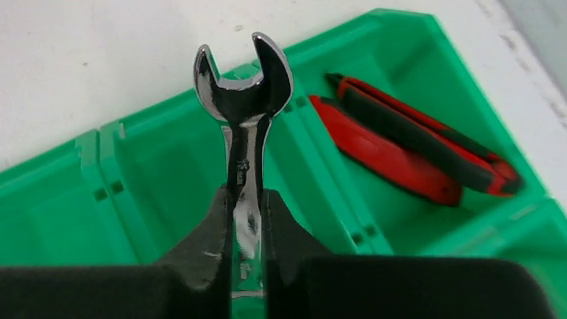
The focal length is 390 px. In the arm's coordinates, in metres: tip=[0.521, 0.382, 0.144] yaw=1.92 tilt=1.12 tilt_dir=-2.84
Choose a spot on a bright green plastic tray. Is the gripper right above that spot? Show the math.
Bright green plastic tray: at (114, 195)
Spot straight below the gripper: (247, 200)
Offset right in the picture ≈ -0.069 m
Offset up in the picture ≈ 0.011 m
Picture right, in the arm's axes = (cos(yaw), sin(yaw)) = (cos(1.92), sin(1.92)) = (-0.342, 0.940)
Picture up, in the arm's axes = (-sin(yaw), cos(yaw)) = (-0.940, -0.342)
Move = offset right * picture right + offset up * picture up = -0.069 * (-0.342, 0.940) + 0.011 * (-0.940, -0.342) = (0.013, -0.069) m
New position = tip + move = (0.521, 0.382) + (0.013, -0.069) = (0.534, 0.313) m
Length of the move = sqrt(0.013^2 + (-0.069)^2) = 0.070 m
Lined up (within 0.02 m)? 0.070 >= 0.02, so no
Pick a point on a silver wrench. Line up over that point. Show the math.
Silver wrench: at (244, 106)
Spot straight below the gripper: (247, 200)
Offset right in the picture ≈ -0.003 m
Offset up in the picture ≈ 0.023 m
Picture right, in the arm's axes = (cos(yaw), sin(yaw)) = (cos(1.92), sin(1.92)) = (-0.342, 0.940)
Picture up, in the arm's axes = (-sin(yaw), cos(yaw)) = (-0.940, -0.342)
Move = offset right * picture right + offset up * picture up = -0.003 * (-0.342, 0.940) + 0.023 * (-0.940, -0.342) = (-0.021, -0.011) m
New position = tip + move = (0.521, 0.382) + (-0.021, -0.011) = (0.500, 0.371) m
Length of the move = sqrt((-0.021)^2 + (-0.011)^2) = 0.024 m
Lined up before moving (within 0.02 m)? 0.024 >= 0.02, so no
